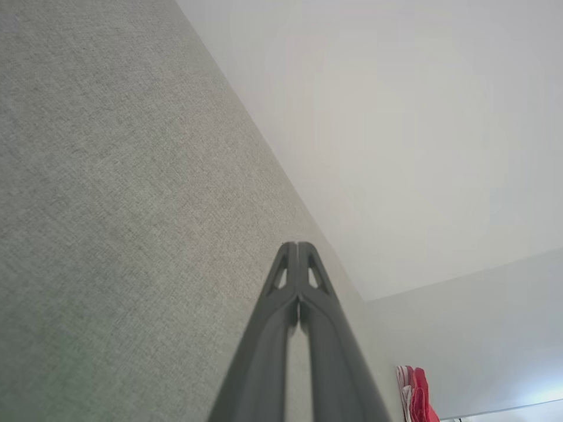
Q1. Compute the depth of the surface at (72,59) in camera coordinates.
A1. 0.186 metres

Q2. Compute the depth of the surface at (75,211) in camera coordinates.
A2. 0.157 metres

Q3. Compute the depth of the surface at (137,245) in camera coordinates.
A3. 0.179 metres

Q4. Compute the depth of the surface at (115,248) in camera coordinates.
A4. 0.168 metres

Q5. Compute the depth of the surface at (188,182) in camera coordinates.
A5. 0.235 metres

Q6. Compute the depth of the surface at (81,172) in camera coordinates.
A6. 0.166 metres

